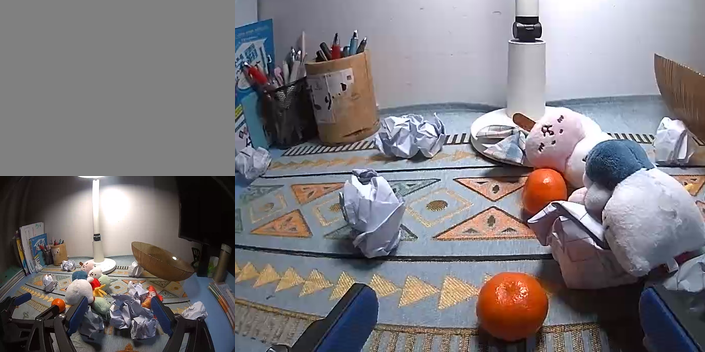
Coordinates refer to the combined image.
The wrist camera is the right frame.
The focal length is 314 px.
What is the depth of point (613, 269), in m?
0.162
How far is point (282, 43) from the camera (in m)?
0.375
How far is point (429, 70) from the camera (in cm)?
42.7
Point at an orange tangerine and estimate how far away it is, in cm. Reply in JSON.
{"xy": [512, 304], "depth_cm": 15.0}
